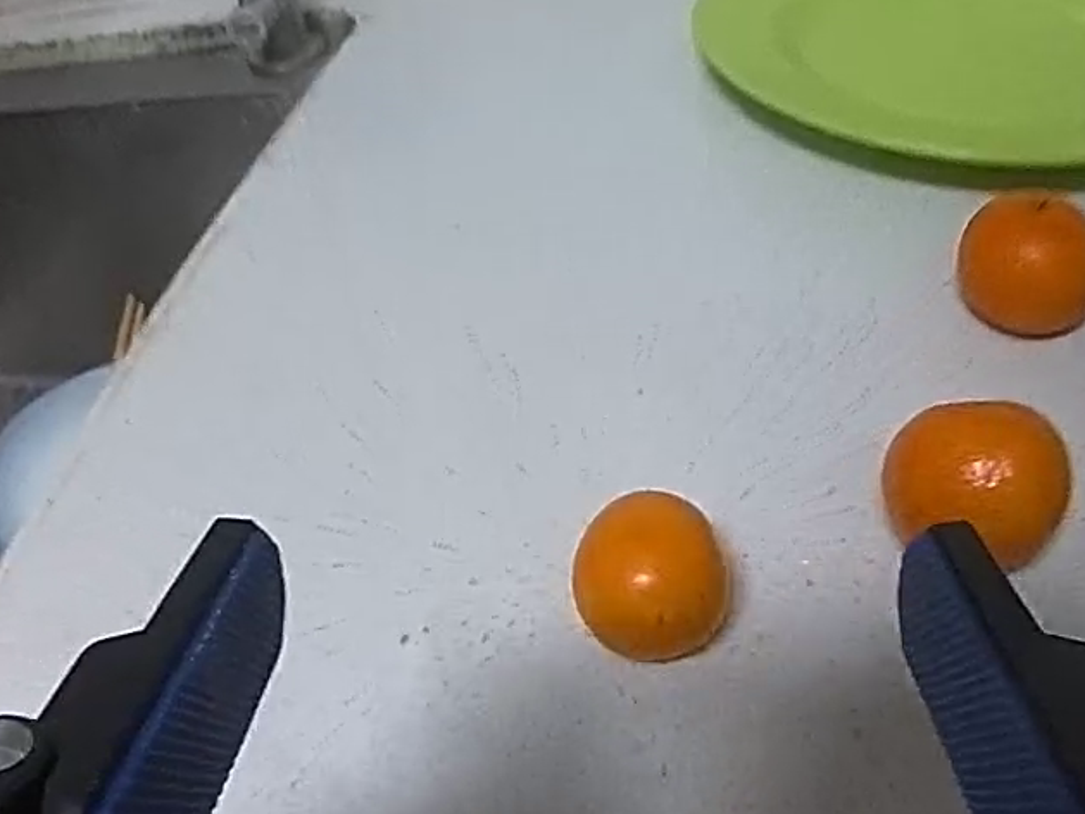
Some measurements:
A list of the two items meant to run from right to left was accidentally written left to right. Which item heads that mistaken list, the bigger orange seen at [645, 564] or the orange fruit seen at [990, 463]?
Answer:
the bigger orange
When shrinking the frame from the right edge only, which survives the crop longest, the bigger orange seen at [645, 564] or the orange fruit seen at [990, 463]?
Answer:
the bigger orange
